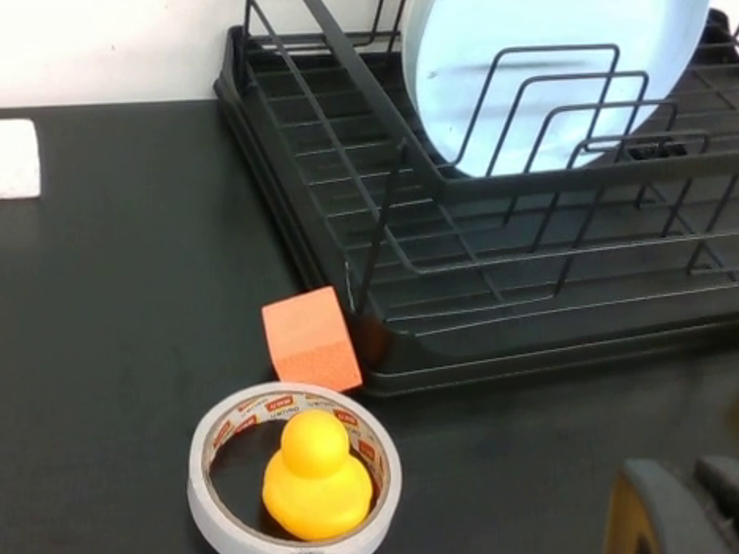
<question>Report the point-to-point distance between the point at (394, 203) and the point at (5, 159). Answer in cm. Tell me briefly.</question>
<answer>The distance is about 23.9cm.</answer>
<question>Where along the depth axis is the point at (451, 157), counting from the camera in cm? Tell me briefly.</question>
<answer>Maybe 61.4cm.</answer>
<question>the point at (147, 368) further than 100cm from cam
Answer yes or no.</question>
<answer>no</answer>
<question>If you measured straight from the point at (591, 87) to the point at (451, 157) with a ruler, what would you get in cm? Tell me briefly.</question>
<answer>Estimated: 10.7cm.</answer>
